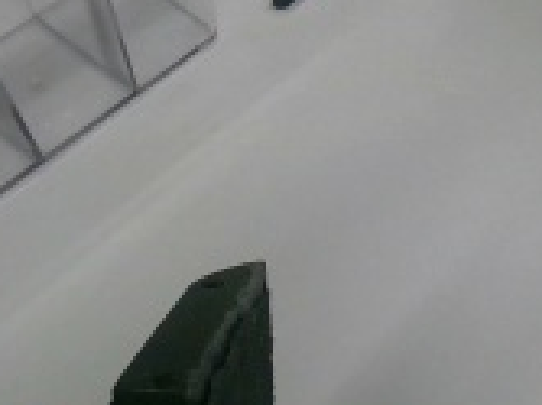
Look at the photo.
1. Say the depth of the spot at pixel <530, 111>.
Maybe 25.9 centimeters.
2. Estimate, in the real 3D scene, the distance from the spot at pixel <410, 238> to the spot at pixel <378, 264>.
approx 1.5 centimeters
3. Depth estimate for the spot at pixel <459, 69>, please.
Roughly 27.1 centimeters.
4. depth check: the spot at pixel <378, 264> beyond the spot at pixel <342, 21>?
no
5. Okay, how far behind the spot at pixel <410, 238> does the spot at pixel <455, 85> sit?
3.6 centimeters farther.
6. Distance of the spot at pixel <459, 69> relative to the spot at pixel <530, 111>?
~3.3 centimeters
